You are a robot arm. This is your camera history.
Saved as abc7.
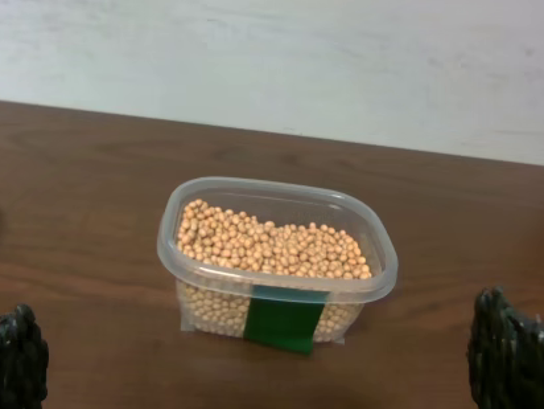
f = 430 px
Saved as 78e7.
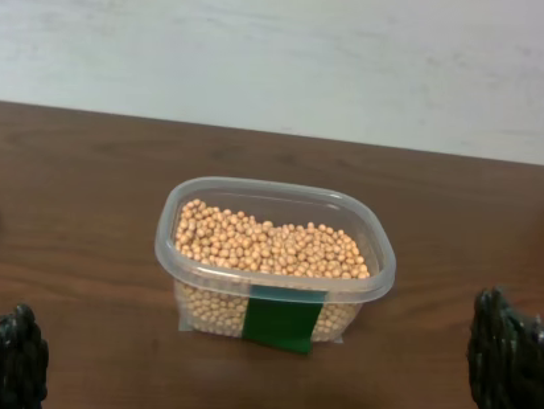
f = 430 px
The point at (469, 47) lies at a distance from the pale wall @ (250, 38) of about 0.308m.
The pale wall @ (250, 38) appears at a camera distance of 0.561m.
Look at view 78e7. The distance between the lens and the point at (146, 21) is 0.532m.
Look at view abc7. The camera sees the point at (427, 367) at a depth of 0.316m.
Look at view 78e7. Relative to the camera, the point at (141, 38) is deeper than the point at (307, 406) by 0.272m.
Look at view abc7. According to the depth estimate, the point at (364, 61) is 0.599m from the camera.
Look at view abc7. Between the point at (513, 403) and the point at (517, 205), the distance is 0.567m.
